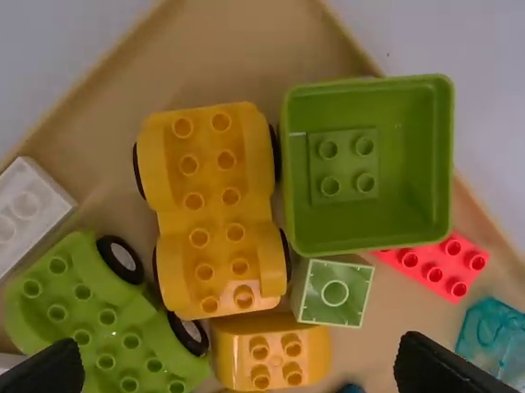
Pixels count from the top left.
[request] Looking down from my wrist, is the light green block at <331, 290> off to my left?
[reply] No
[request] For alignment with the white block at <23, 203>, how much vertical motion in the tool frame does the gripper need? Answer in m.
[reply] 0.007 up
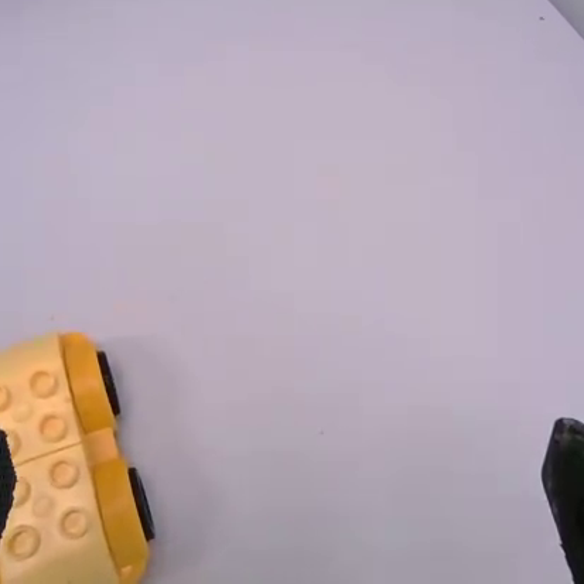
[request] Looking down from my wrist, is the yellow car at <78, 526> off to my left?
[reply] Yes
[request] For alignment with the yellow car at <78, 526>, how much vertical motion in the tool frame does the gripper need? Answer in m.
[reply] 0.087 down
